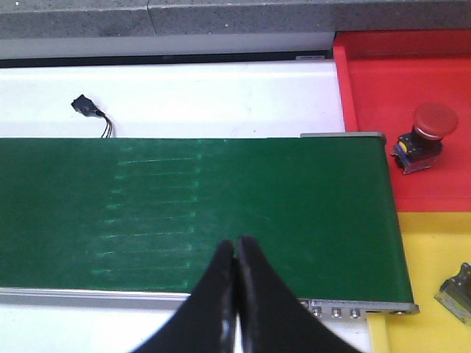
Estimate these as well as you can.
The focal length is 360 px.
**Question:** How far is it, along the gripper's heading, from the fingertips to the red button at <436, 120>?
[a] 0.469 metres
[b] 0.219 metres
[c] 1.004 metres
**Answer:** [b] 0.219 metres

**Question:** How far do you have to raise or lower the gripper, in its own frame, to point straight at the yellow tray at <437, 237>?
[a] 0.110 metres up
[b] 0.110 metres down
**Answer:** [b] 0.110 metres down

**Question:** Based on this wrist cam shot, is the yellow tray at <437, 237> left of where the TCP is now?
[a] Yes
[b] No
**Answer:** [b] No

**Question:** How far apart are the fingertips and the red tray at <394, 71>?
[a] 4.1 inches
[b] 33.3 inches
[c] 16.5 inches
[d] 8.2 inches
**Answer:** [c] 16.5 inches

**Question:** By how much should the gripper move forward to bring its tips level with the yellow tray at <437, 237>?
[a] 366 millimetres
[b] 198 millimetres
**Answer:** [b] 198 millimetres

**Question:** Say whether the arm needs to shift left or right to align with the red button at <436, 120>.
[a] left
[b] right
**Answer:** [b] right

